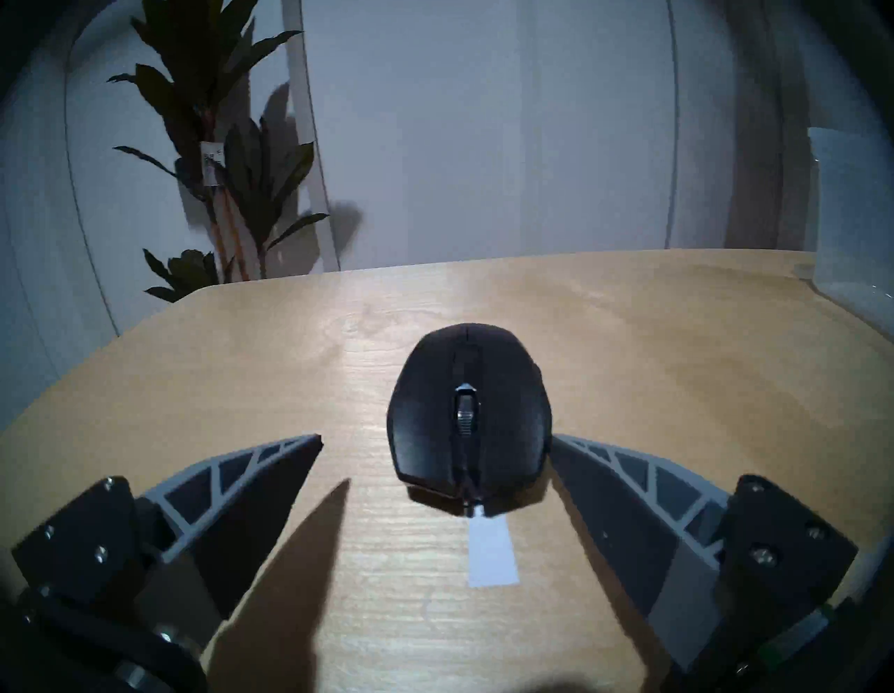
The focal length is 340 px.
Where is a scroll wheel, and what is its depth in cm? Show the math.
Pixel: (467, 402)
Endpoints: (465, 394), (465, 436)
Size in the image = 436 - 394 = 42 px
Real size ≈ 1.5 cm
Depth = focal length * real size / size in the image = 340 * 1.5 / 42 = 12.1 cm
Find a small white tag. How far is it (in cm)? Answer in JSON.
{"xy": [212, 150], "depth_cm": 84.6}
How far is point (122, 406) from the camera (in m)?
0.188
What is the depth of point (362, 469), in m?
0.133
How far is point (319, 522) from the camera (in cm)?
11.3
